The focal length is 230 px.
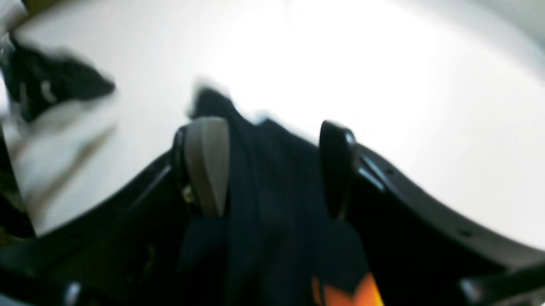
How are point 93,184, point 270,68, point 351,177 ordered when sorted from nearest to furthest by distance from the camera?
1. point 351,177
2. point 93,184
3. point 270,68

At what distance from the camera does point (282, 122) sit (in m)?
0.30

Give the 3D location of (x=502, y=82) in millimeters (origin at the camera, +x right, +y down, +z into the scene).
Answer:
(346, -108, 347)

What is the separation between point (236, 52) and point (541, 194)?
427 millimetres

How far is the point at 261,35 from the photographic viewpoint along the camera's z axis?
388 mm

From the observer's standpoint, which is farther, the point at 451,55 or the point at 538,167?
the point at 451,55

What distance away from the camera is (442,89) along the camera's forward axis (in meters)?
0.34

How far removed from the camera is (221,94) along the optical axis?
1.043 ft

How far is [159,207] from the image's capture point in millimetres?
72

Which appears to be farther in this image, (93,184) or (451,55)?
(451,55)

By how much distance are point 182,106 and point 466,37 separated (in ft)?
1.60

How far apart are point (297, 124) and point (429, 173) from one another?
162 mm

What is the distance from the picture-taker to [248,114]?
0.991 feet

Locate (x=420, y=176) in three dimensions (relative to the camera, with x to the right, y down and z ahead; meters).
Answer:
(0.166, 0.026, 0.263)

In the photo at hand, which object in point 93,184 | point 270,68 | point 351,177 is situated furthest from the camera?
point 270,68

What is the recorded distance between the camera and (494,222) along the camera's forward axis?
0.24 meters

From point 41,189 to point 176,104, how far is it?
0.564 feet

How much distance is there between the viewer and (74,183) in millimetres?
253

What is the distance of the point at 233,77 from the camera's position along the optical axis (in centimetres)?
33.5

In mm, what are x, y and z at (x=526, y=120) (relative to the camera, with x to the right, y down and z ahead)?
(343, -45, 311)

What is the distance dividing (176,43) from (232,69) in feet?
0.36

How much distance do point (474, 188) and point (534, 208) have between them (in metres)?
0.06

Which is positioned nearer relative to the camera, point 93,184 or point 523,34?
point 93,184
